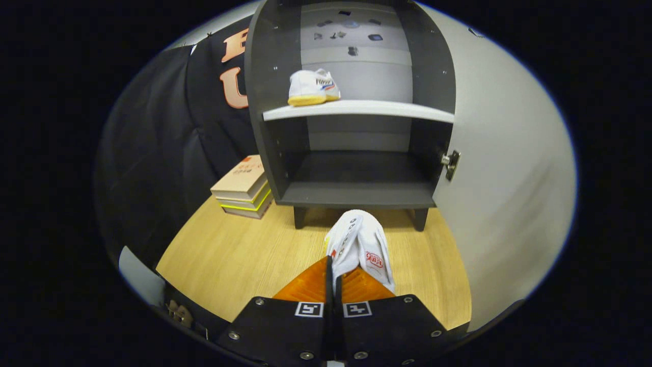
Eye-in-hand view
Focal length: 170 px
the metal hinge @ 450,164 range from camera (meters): 0.216
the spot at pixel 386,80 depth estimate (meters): 0.369
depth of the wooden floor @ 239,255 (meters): 0.334
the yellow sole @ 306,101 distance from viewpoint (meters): 0.231
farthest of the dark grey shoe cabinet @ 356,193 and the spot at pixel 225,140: spot at pixel 225,140
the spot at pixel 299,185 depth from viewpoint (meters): 0.375
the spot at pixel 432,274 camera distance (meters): 0.251
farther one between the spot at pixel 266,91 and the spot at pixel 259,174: spot at pixel 259,174
